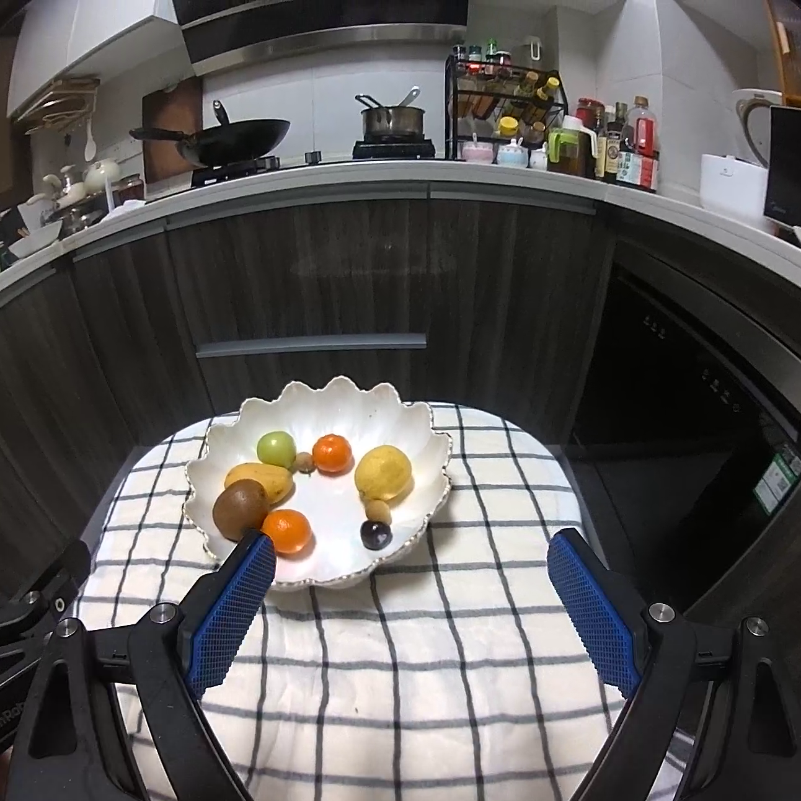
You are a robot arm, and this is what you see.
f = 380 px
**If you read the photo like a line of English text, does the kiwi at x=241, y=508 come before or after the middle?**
before

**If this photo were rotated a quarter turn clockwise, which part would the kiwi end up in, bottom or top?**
top

